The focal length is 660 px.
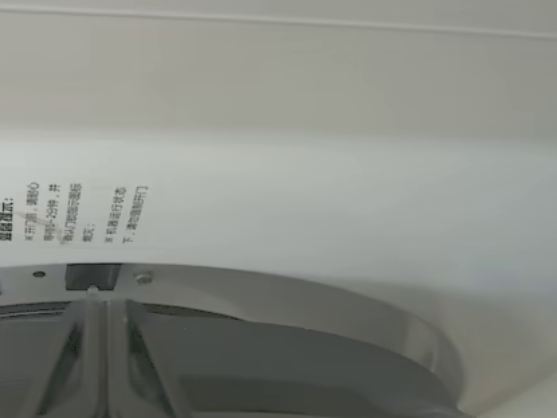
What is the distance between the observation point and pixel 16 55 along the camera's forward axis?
0.476ft

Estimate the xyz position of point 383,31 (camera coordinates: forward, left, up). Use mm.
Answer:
(190, -26, 46)

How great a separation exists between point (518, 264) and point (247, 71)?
0.116 m

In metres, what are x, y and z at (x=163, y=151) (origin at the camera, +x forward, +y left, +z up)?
(0.152, 0.026, 0.013)

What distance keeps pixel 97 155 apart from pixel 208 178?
0.094ft

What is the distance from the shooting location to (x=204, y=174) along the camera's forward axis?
16.2 centimetres

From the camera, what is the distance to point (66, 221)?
0.169 metres

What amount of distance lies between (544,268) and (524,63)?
0.070 meters

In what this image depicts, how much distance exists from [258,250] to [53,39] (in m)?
0.082

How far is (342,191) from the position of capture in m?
0.180

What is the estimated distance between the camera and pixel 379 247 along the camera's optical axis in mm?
209

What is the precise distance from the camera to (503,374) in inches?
13.03

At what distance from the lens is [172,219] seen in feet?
0.581

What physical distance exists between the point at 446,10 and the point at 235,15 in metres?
0.064

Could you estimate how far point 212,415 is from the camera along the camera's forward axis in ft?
0.547

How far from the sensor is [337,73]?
0.581 feet

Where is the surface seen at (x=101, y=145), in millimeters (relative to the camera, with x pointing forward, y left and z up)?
(146, 39, 14)
